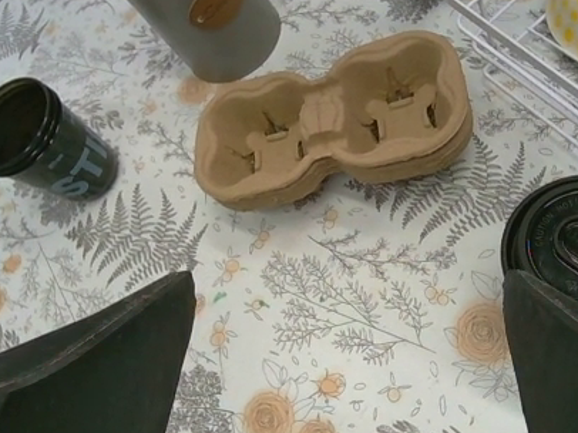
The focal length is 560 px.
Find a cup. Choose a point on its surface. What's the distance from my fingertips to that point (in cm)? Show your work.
Where the fingertips would meet: at (346, 284), depth: about 14.9 cm
Cup: at (33, 114), depth: about 49.6 cm
Forward = object depth - fingertip depth = 49.6 - 14.9 = 34.7 cm
Right of the fingertips: about -28.4 cm
Down from the fingertips: about -10.7 cm
Distance = sqrt(forward^2 + right^2 + down^2) = sqrt(34.7^2 + (-28.4)^2 + (-10.7)^2) = 46.1 cm
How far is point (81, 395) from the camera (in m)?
0.09
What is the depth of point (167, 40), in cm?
50.7
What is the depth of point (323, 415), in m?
0.40
